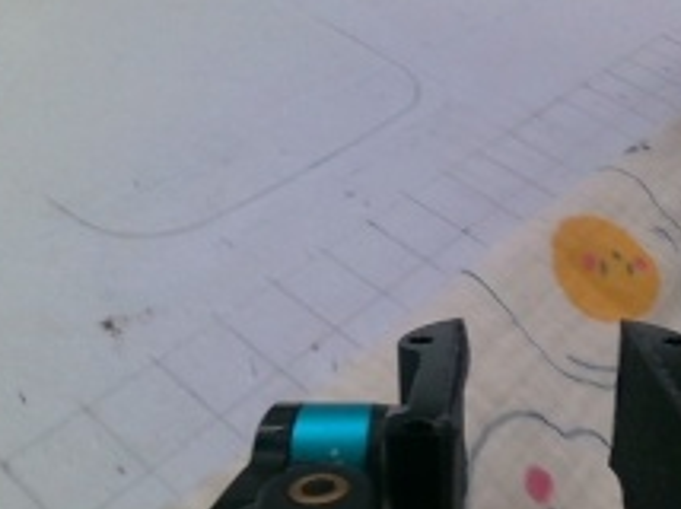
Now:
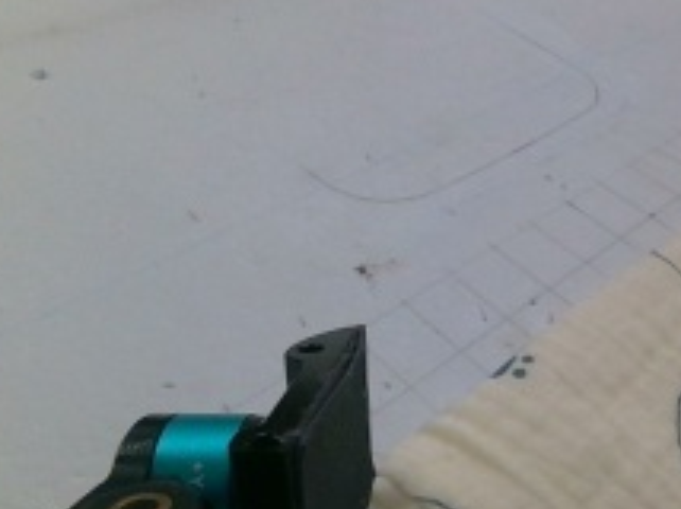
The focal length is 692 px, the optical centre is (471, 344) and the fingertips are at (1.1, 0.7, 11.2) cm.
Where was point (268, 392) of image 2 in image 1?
out of view
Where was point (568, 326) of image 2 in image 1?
[355, 368]
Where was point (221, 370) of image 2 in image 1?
out of view
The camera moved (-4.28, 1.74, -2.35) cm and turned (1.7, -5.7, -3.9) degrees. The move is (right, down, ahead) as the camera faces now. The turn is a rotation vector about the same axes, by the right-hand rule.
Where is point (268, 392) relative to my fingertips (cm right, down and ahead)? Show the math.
Same point in image 1: out of view, so can't triangulate
Depth by eye ≈ 17.6 cm
Right of the camera = (x - centre x) × depth / focal length = (268 - 471) × 17.6 / 692 = -5.2 cm
Down from the camera = (y - centre y) × depth / focal length = (392 - 344) × 17.6 / 692 = 1.2 cm
From the fingertips = (right, down, depth) - fingertips = (-5.2, 1.2, 17.6) - (1.1, 0.7, 11.2) = (-6.3, 0.5, 6.4) cm
Between the fingers? no
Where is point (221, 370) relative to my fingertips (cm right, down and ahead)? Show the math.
Same point in image 1: out of view, so can't triangulate
Depth by eye ≈ 17.9 cm
Right of the camera = (x - centre x) × depth / focal length = (221 - 471) × 17.9 / 692 = -6.5 cm
Down from the camera = (y - centre y) × depth / focal length = (370 - 344) × 17.9 / 692 = 0.7 cm
From the fingertips = (right, down, depth) - fingertips = (-6.5, 0.7, 17.9) - (1.1, 0.7, 11.2) = (-7.6, 0.0, 6.7) cm
Between the fingers? no
